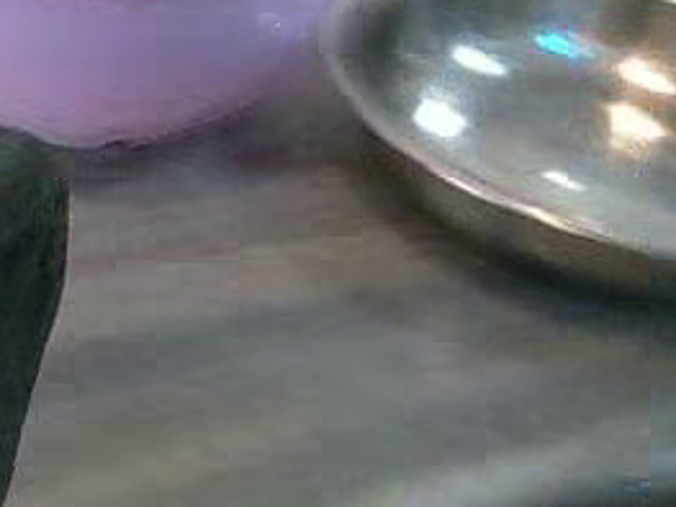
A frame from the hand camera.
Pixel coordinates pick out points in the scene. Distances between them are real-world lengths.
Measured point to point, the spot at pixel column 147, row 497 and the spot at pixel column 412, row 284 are 0.08 meters apart.
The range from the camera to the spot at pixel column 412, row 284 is 0.24 meters.
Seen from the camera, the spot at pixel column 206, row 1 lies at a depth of 0.21 meters.
